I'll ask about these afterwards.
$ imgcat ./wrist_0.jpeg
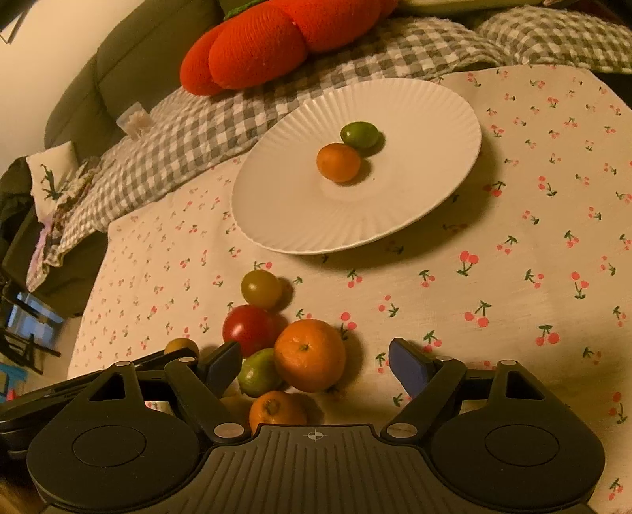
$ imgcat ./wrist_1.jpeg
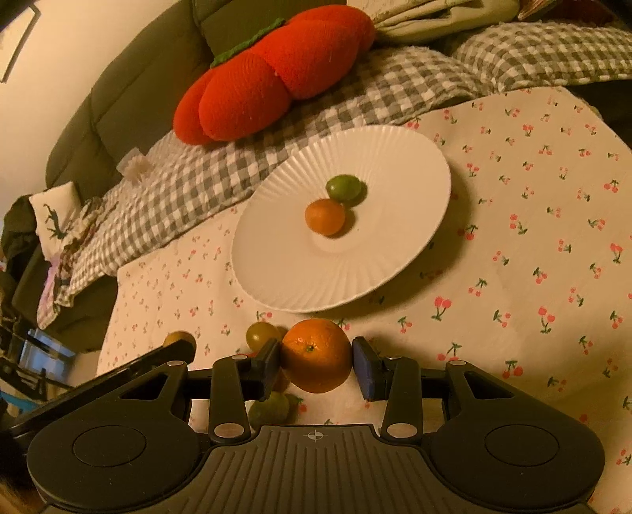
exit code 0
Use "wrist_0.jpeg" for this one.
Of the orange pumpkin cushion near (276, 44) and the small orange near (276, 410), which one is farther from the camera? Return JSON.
{"result": "orange pumpkin cushion"}
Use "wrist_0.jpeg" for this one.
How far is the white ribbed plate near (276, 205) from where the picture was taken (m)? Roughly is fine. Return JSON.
{"result_m": 0.24}
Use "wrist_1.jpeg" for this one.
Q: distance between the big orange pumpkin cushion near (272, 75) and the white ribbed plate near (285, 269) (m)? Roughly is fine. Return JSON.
{"result_m": 0.24}
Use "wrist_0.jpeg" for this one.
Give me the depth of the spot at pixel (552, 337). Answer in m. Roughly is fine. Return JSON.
{"result_m": 0.12}
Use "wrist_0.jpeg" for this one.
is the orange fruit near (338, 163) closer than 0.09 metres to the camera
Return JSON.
{"result": false}
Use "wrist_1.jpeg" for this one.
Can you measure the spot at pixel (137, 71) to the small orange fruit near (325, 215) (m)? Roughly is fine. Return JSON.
{"result_m": 0.98}
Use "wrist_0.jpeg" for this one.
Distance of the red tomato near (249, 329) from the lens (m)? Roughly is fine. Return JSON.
{"result_m": 0.19}
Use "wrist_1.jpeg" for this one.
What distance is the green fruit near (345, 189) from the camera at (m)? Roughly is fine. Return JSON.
{"result_m": 0.27}
